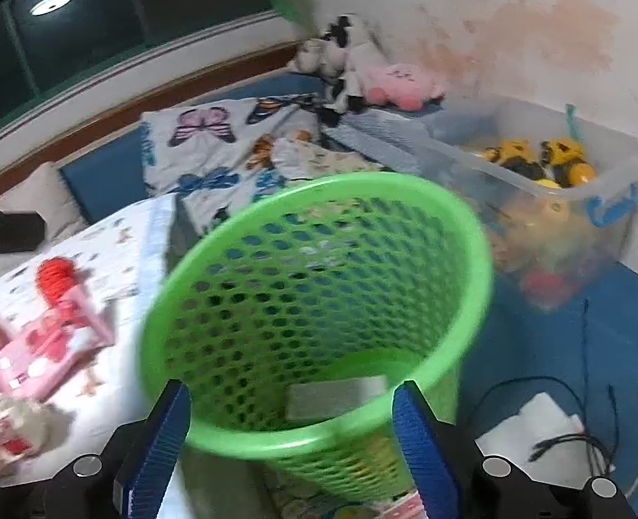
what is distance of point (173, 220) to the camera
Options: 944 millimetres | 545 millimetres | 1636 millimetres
545 millimetres

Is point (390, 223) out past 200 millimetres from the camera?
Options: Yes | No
Yes

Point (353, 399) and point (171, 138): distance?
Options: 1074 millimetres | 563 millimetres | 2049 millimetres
1074 millimetres

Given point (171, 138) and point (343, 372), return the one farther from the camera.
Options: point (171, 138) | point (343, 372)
point (171, 138)

